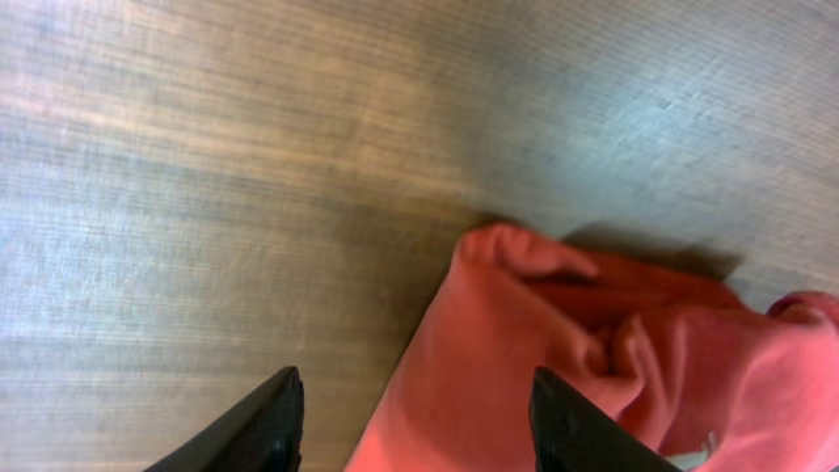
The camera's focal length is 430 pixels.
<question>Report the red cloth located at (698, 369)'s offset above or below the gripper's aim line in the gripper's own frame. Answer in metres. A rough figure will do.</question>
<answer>down by 0.03m</answer>
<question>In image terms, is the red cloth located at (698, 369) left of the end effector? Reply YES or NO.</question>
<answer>NO</answer>
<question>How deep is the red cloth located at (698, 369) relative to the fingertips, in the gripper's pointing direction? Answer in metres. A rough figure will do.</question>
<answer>roughly 0.04m</answer>
